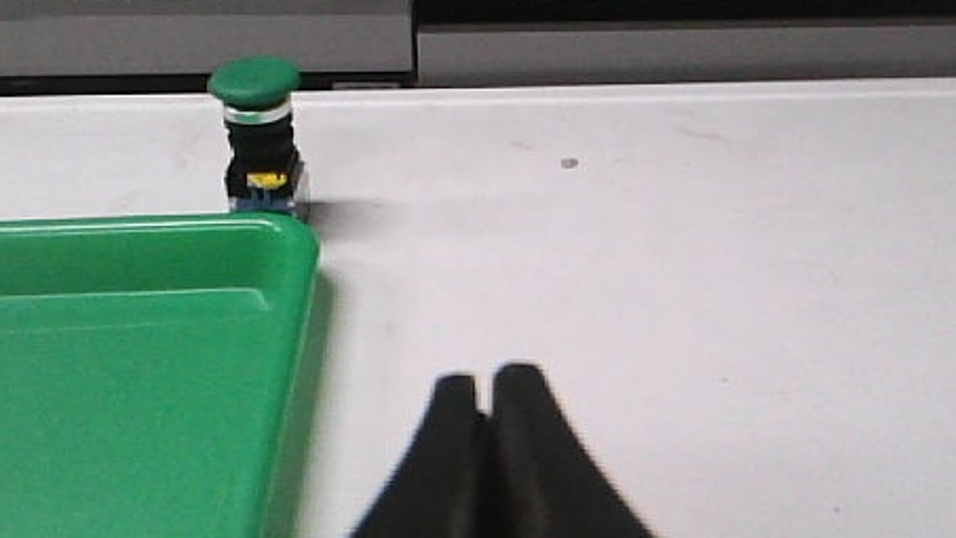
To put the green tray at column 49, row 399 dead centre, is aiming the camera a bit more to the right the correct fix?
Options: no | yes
no
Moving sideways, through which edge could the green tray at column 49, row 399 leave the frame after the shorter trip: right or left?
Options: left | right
left
